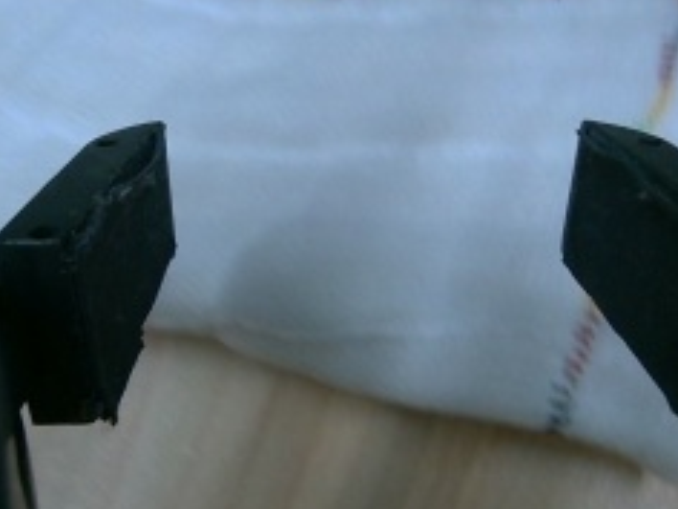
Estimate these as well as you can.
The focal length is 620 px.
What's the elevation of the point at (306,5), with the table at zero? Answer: About 0.0 cm
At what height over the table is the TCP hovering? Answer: About 3.2 cm
